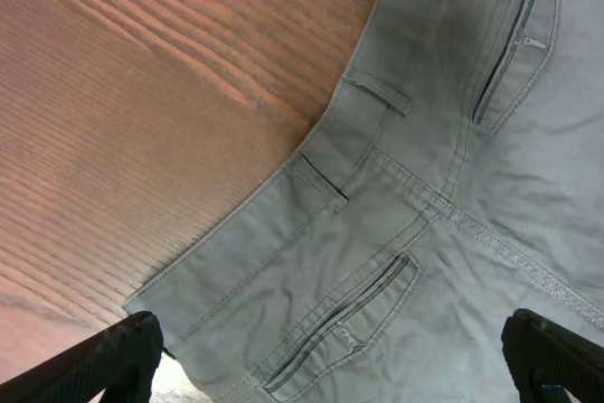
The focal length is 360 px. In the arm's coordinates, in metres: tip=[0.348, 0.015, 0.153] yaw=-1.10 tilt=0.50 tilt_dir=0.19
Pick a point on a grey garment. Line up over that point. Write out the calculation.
Grey garment: pixel (477, 197)
Where the gripper would land: (297, 255)
Error right in the picture ≈ 0.135 m
Error up in the picture ≈ 0.043 m
Picture right, in the arm's axes = (cos(yaw), sin(yaw)) = (cos(-1.10), sin(-1.10)) = (0.454, -0.891)
Picture up, in the arm's axes = (-sin(yaw), cos(yaw)) = (0.891, 0.454)
Move = error right * picture right + error up * picture up = 0.135 * (0.454, -0.891) + 0.043 * (0.891, 0.454) = (0.100, -0.101) m
Goal = tip + move = (0.348, 0.015) + (0.100, -0.101) = (0.448, -0.086) m
Distance to move = sqrt(0.100^2 + (-0.101)^2) = 0.142 m
Lined up to begin with (within 0.02 m)? 0.142 >= 0.02, so no
